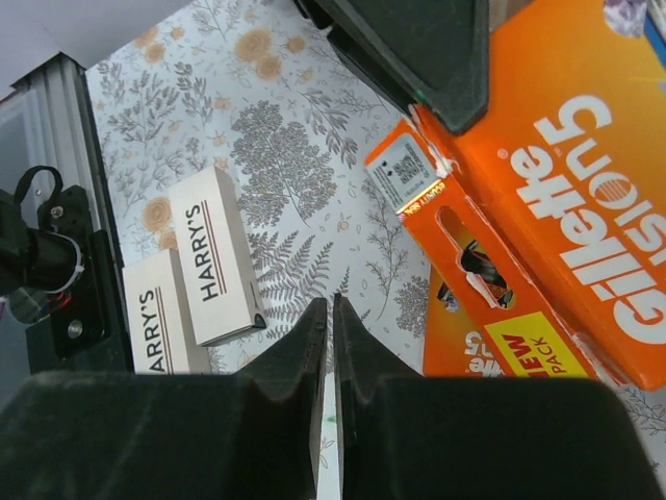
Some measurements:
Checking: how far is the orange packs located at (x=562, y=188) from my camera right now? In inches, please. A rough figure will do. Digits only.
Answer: 4
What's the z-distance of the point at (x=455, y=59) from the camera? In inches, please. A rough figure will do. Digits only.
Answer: 4
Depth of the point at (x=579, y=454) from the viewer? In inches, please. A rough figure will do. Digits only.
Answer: 1
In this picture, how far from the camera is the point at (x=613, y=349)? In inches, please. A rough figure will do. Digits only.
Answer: 4
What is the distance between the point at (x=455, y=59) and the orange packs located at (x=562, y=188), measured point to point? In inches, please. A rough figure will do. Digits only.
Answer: 2
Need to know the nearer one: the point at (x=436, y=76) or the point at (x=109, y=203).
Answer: point at (x=436, y=76)
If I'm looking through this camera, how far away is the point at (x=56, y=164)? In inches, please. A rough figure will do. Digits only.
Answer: 21
